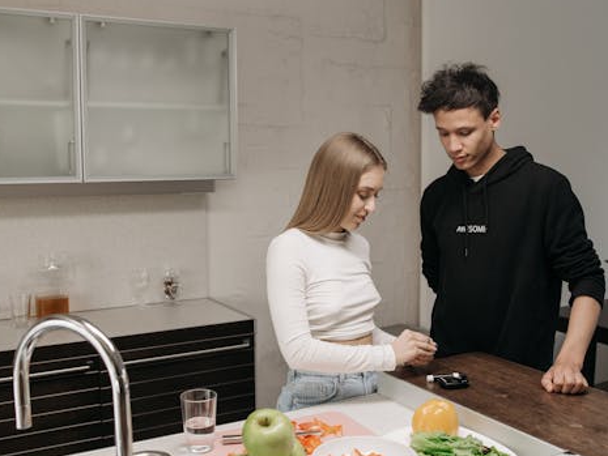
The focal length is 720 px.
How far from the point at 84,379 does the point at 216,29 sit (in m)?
1.53

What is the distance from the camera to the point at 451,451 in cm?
141

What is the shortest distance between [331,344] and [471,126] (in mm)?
809

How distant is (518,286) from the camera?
2.21 metres

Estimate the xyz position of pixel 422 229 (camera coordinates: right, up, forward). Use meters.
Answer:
(0.42, 0.00, 2.53)

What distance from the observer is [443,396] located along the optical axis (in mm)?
1741

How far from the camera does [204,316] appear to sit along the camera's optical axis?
3049 millimetres

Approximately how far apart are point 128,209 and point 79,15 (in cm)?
90

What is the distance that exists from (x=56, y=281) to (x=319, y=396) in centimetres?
162

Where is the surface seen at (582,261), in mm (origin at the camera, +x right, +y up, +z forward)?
(843, -103, 2162)

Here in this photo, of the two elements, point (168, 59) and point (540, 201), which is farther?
point (168, 59)

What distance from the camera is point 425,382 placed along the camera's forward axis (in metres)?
1.84

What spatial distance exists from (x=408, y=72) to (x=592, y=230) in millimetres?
1659

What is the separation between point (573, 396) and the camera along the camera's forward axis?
1.75m

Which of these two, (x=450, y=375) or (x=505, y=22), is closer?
(x=450, y=375)

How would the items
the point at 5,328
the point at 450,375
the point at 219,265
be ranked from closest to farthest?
1. the point at 450,375
2. the point at 5,328
3. the point at 219,265

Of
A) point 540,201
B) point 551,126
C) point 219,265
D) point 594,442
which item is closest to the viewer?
point 594,442

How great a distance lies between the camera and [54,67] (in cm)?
277

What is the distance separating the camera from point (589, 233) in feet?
15.0

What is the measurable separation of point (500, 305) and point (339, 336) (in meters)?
0.61

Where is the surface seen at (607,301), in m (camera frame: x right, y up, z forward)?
(1.81, -0.44, 4.26)

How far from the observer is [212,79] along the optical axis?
3.09 m

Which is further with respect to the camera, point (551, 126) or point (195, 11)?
point (551, 126)
